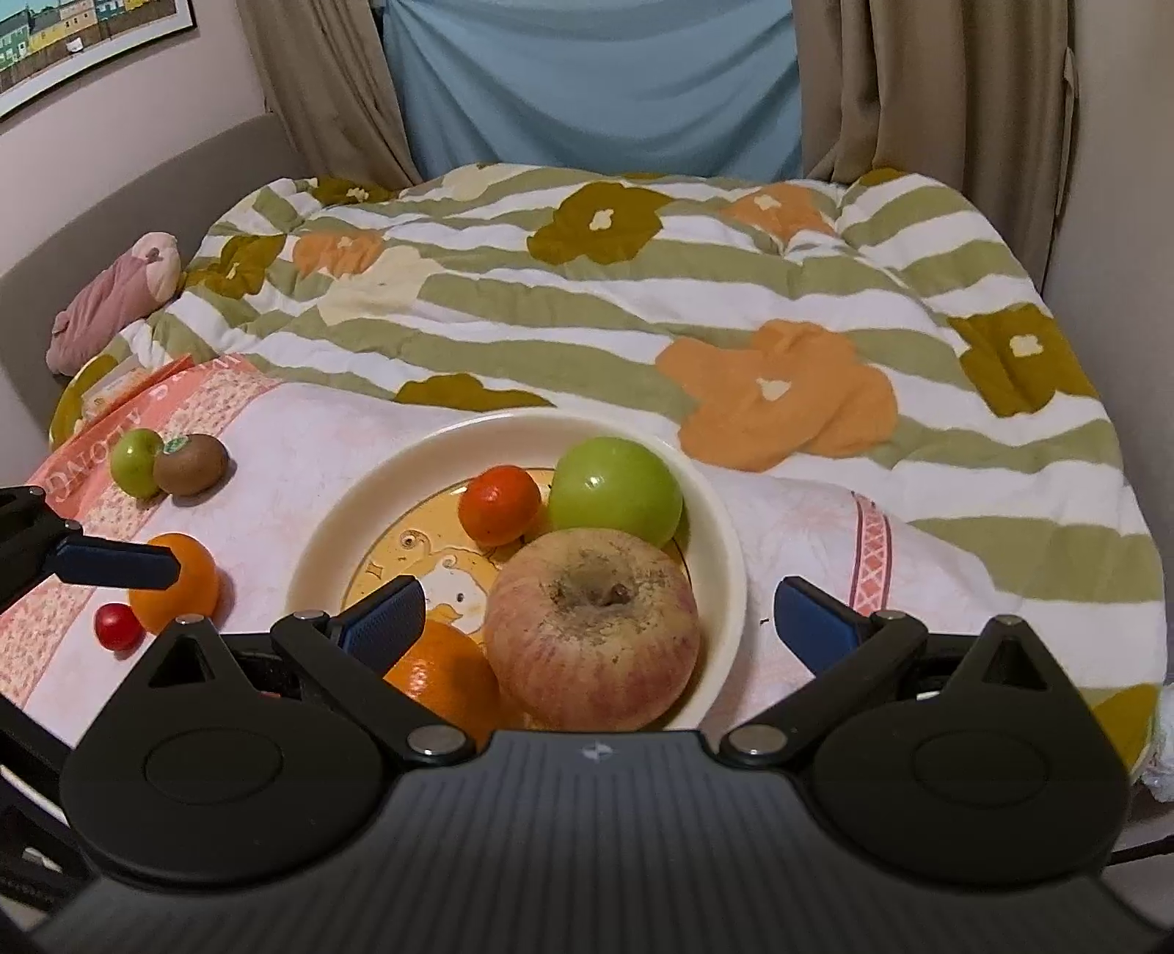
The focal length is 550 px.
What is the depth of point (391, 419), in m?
0.35
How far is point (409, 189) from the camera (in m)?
1.36
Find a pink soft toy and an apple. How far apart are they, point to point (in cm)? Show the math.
Pink soft toy: pixel (140, 282), depth ≈ 80.8 cm
Apple: pixel (609, 481), depth ≈ 21.1 cm
Difference in the image plane ≈ 102.8 cm
Depth difference = 80.8 − 21.1 = 59.7 cm
Total distance = √(difference in the image plane² + depth difference²) = √(102.8² + 59.7²) = 118.9 cm
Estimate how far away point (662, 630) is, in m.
0.15
